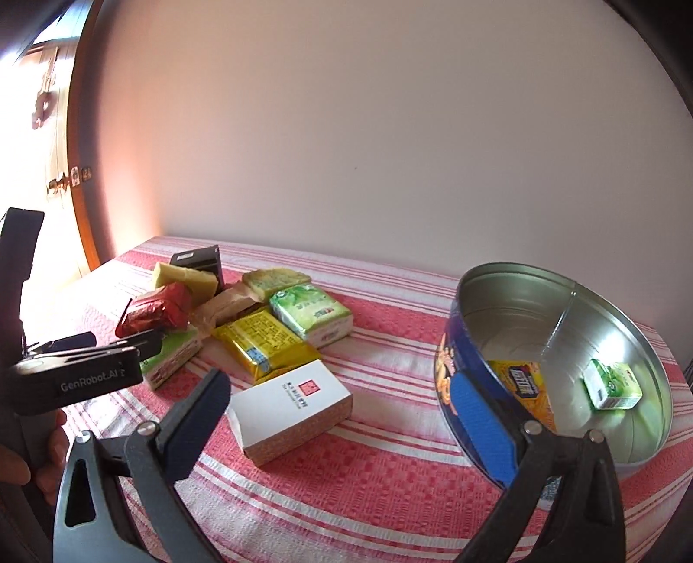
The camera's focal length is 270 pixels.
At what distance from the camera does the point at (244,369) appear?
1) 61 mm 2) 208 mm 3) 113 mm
2)
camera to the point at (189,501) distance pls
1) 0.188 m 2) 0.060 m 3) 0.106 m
3)
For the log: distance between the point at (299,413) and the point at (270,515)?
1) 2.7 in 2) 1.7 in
1)
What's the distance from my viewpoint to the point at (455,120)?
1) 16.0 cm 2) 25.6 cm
2)
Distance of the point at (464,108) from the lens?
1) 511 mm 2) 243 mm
2)
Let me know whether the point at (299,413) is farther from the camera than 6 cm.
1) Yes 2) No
1)
